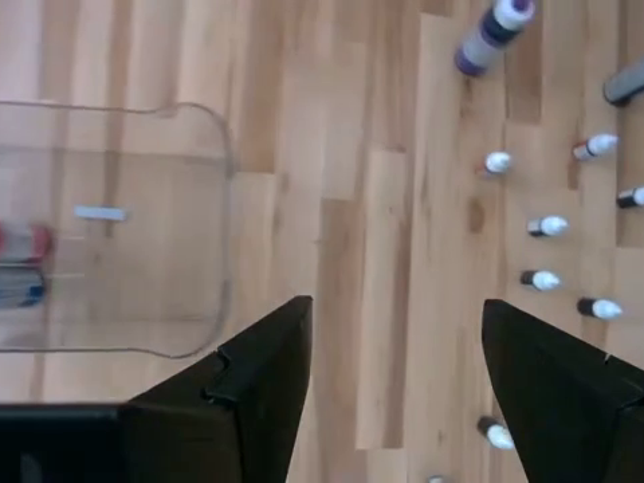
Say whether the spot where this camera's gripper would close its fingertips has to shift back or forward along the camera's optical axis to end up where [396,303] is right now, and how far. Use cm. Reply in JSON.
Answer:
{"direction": "forward", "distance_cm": 30.0}

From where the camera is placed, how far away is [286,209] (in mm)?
405

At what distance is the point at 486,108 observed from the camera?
1.393 ft

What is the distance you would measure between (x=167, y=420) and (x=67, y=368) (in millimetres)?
406

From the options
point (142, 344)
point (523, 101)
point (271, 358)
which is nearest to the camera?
point (271, 358)

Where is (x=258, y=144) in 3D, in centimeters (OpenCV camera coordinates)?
(-5.7, -8.9, 40.7)

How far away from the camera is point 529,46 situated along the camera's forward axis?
43.1cm

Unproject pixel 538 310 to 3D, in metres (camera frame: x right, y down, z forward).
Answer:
(0.219, 0.070, 0.418)

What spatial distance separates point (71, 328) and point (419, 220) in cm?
31.9

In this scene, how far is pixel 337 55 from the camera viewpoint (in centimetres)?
41.6

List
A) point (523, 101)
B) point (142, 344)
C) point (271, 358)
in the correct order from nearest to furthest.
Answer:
point (271, 358) → point (142, 344) → point (523, 101)

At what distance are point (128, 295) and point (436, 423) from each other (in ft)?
0.996

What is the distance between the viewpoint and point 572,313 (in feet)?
1.380

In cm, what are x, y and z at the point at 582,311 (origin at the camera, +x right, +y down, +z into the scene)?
(26.6, 7.2, 41.5)

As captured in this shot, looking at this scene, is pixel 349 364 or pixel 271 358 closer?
pixel 271 358

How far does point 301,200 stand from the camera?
1.333ft

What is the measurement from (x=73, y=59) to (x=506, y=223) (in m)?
0.425

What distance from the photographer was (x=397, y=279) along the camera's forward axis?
1.342 feet

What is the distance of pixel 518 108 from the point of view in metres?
0.427

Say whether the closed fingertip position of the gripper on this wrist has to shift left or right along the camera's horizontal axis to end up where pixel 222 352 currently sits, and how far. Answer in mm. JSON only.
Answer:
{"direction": "left", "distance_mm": 39}

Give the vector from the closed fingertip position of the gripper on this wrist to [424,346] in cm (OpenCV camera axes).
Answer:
(7.7, 8.1, 29.9)

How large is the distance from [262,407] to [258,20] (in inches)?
16.43

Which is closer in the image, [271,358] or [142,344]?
[271,358]

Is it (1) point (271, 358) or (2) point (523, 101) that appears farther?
(2) point (523, 101)

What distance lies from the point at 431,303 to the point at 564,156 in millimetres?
210

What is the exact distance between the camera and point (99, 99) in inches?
15.73

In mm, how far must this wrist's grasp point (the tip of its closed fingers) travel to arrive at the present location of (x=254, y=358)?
48
